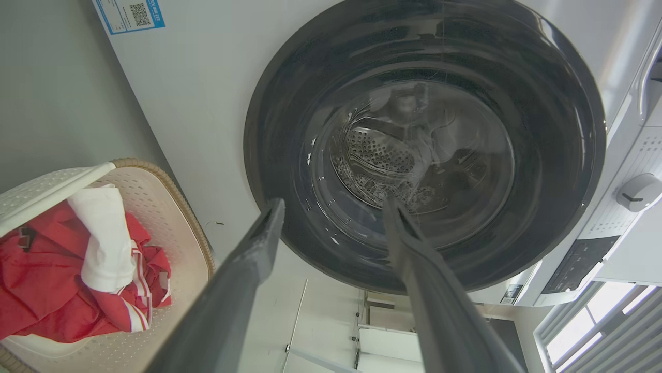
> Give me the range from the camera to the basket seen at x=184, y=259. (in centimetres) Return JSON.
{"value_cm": 44.8}
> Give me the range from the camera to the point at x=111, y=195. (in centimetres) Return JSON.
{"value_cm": 32.3}
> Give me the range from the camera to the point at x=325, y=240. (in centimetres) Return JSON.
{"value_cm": 48.4}
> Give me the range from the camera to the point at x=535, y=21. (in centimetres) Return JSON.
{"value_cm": 24.7}
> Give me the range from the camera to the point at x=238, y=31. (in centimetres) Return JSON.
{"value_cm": 32.2}
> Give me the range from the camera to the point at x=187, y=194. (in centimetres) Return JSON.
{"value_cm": 50.6}
